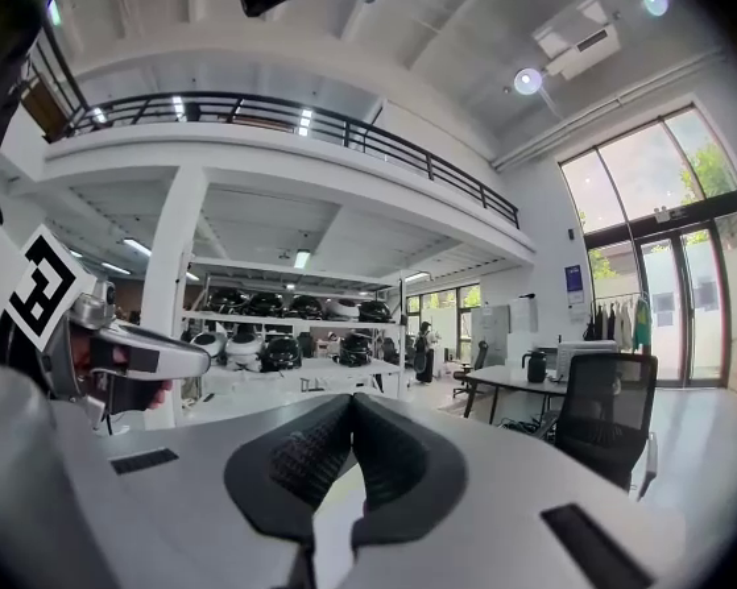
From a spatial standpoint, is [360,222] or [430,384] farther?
[430,384]

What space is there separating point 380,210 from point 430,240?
6.364 feet

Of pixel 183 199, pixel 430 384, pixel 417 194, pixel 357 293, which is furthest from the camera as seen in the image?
pixel 430 384

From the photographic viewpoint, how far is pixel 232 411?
1715 millimetres

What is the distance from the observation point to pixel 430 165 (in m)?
3.234

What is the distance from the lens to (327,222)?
132.82 inches

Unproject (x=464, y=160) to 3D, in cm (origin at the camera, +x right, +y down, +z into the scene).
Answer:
(251.6, -340.5, 430.2)

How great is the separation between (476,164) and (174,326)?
271.48 inches

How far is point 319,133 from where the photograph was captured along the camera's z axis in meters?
2.494

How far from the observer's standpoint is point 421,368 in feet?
19.910

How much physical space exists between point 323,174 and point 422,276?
12.987ft

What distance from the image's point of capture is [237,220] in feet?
10.186

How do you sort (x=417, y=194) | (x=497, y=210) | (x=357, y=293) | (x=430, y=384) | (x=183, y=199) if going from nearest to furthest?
(x=183, y=199)
(x=417, y=194)
(x=357, y=293)
(x=497, y=210)
(x=430, y=384)

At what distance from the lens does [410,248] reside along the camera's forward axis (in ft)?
15.038

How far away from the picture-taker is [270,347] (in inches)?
77.66

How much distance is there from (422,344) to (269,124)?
21.160 ft

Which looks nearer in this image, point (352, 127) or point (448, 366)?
point (352, 127)

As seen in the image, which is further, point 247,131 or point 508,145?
point 508,145

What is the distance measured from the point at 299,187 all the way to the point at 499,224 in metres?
3.665

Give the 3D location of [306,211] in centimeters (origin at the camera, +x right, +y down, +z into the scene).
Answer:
(-100.9, -137.5, 304.0)

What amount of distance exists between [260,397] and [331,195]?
273.0 centimetres

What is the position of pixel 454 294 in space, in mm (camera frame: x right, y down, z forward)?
(3117, 7, 7027)

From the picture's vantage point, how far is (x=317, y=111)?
2.361 m
